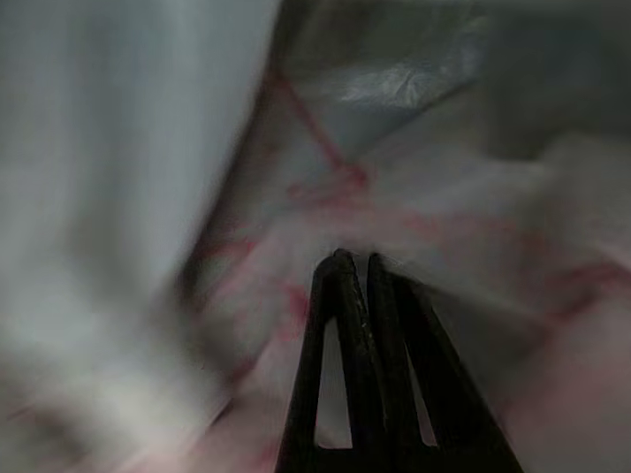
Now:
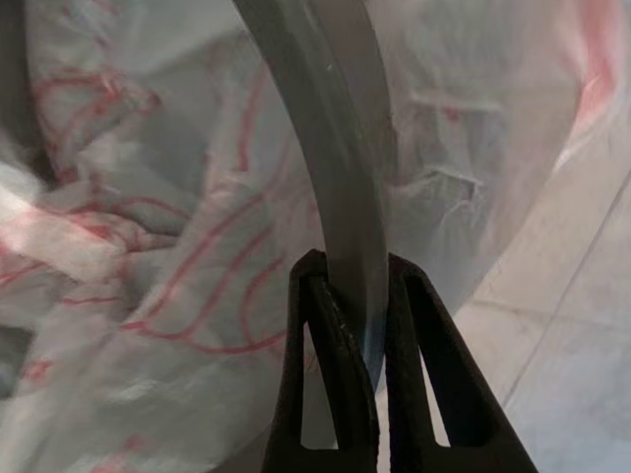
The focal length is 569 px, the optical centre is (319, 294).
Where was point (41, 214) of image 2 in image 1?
[204, 470]
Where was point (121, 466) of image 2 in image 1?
out of view
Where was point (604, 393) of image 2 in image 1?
out of view
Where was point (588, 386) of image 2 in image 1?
out of view
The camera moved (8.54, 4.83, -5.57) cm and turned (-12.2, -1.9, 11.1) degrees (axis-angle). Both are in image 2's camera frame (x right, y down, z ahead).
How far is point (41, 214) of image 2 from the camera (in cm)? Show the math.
Same point in image 1: (204, 470)
Lens distortion: small
Corrected for the turn = (204, 470) rotated by (12.2, 1.9, -11.1) degrees = (251, 360)
Parallax in x = 251 − 41 = 210 px
Pixels from centre = 251 − 319 = -68 px
Depth = (focal length × move right − pixels from centre × move ahead) ÷ parallax = (569 × 8.54 − (-68) × (-5.57)) ÷ 210 = (4859.26 − 378.76) ÷ 210 = 4480.5 ÷ 210 = 21.3 cm
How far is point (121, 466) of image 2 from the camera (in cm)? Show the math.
Same point in image 1: out of view, so can't triangulate
Depth by eye ≈ 18.1 cm
